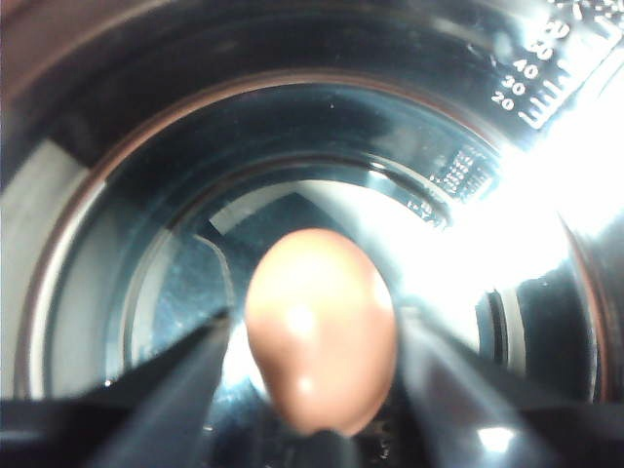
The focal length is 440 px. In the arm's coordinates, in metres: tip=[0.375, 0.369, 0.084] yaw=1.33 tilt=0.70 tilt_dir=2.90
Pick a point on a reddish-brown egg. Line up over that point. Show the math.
Reddish-brown egg: at (321, 323)
Going straight down, the gripper lands at: (319, 317)
Gap right in the image: about 0.000 m
Gap up in the image: about -0.005 m
Image right, in the arm's axes = (cos(yaw), sin(yaw)) = (cos(1.33), sin(1.33)) = (0.238, 0.971)
Image up, in the arm's axes = (-sin(yaw), cos(yaw)) = (-0.971, 0.238)
Move = gap right * image right + gap up * image up = 0.000 * (0.238, 0.971) + (-0.005) * (-0.971, 0.238) = (0.005, -0.001) m
Goal = tip + move = (0.375, 0.369) + (0.005, -0.001) = (0.380, 0.368) m
Distance to move = sqrt(0.005^2 + (-0.001)^2) = 0.005 m
Lined up before the move (within 0.02 m)? 0.005 < 0.02, so yes
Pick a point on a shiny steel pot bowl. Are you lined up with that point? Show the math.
Shiny steel pot bowl: at (468, 166)
Going straight down, the gripper lands at: (319, 317)
Gap right in the image: about 0.053 m
Gap up in the image: about 0.054 m
Image right, in the arm's axes = (cos(yaw), sin(yaw)) = (cos(1.33), sin(1.33)) = (0.238, 0.971)
Image up, in the arm's axes = (-sin(yaw), cos(yaw)) = (-0.971, 0.238)
Move = gap right * image right + gap up * image up = 0.053 * (0.238, 0.971) + 0.054 * (-0.971, 0.238) = (-0.040, 0.064) m
Goal = tip + move = (0.375, 0.369) + (-0.040, 0.064) = (0.335, 0.433) m
Distance to move = sqrt((-0.040)^2 + 0.064^2) = 0.075 m
Lined up (within 0.02 m)? 0.075 >= 0.02, so no
